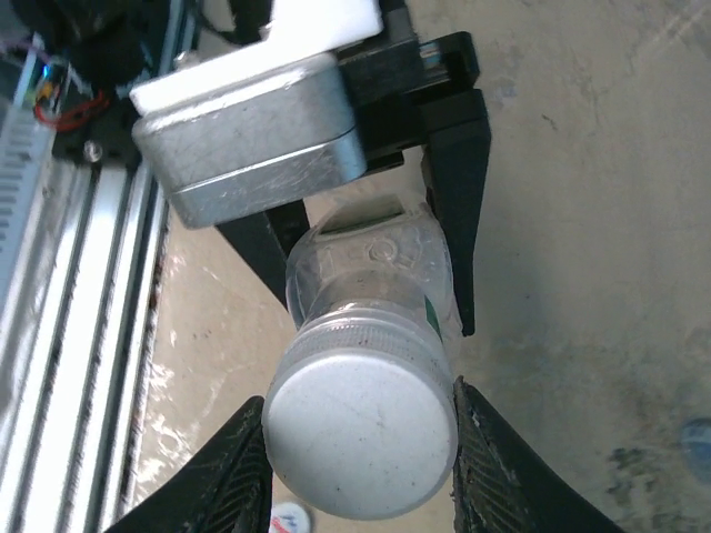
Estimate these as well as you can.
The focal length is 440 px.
Straight-line range from the fingertips to the grey cap at x=361, y=435: 1.5 cm.
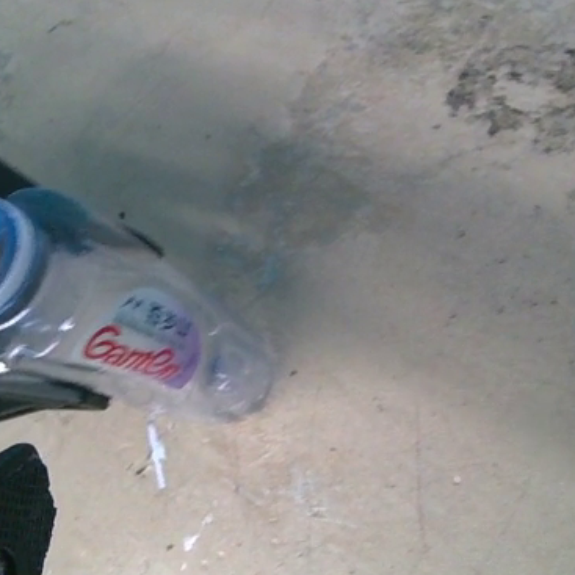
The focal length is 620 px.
Straight-line range from the fingertips to the blue-tinted bottle at x=79, y=317: 9.1 cm.
